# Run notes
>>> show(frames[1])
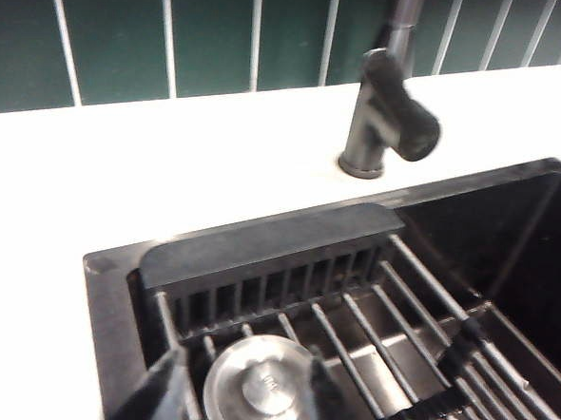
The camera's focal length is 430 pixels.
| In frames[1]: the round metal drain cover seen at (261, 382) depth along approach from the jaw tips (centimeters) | 13 |
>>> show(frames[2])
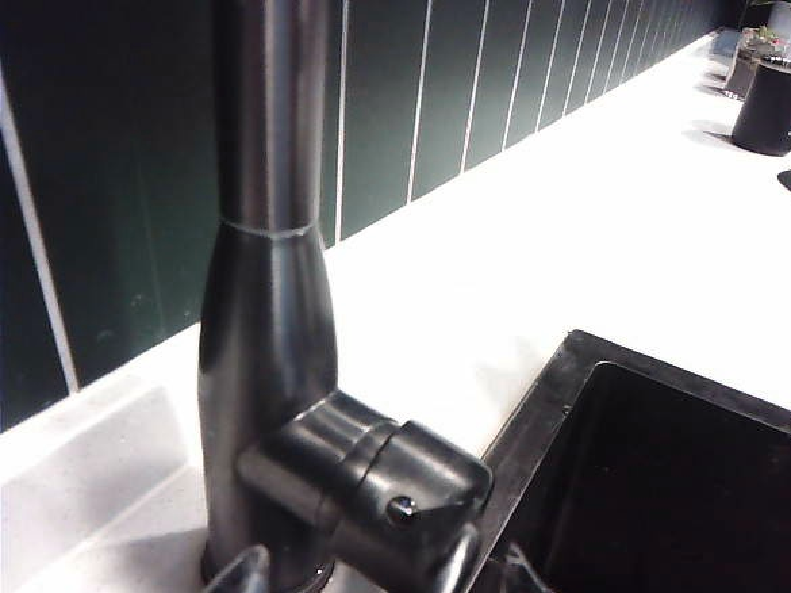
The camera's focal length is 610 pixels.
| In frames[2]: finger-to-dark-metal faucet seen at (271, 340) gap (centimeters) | 8 |
